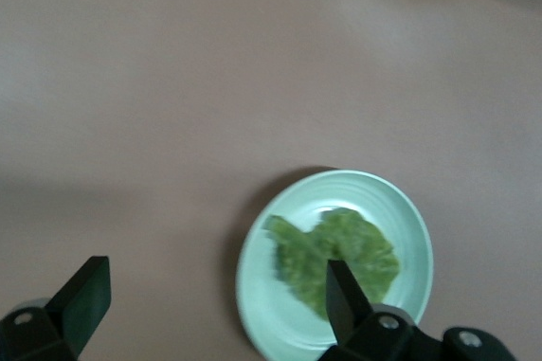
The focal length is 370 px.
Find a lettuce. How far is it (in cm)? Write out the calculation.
Pixel: (337, 248)
Edge pixels: (277, 273), (392, 246)
Size in the image = √((392 − 277)² + (273 − 246)²) = 118 px
Physical size ≈ 11.8 cm
Depth = focal length × physical size ÷ size in the image = 370 × 11.8 ÷ 118 = 37.0 cm
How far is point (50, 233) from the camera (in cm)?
29.9
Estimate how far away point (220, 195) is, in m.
0.334
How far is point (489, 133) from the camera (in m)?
0.409
